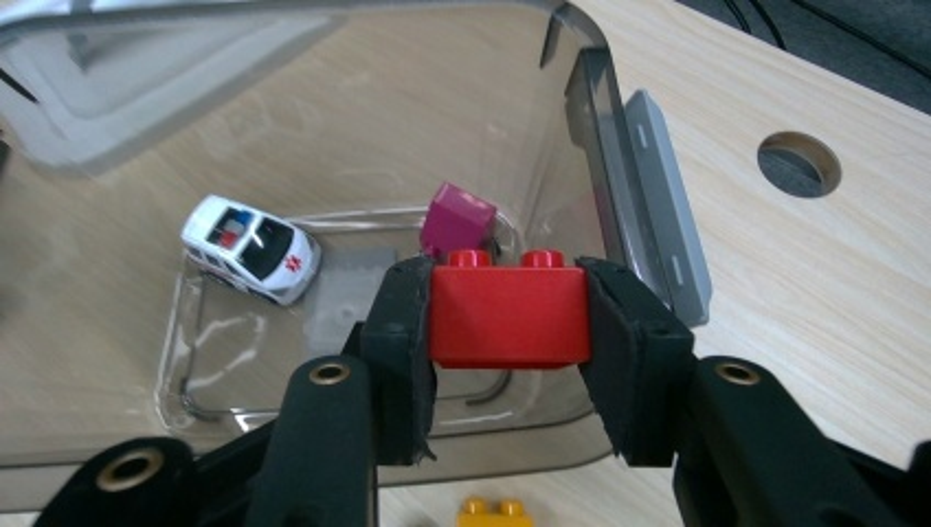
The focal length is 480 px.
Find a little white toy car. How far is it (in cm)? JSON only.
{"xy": [251, 249], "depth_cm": 23.5}
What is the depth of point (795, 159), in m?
0.307
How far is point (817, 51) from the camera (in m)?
1.164
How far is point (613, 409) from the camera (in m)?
0.081
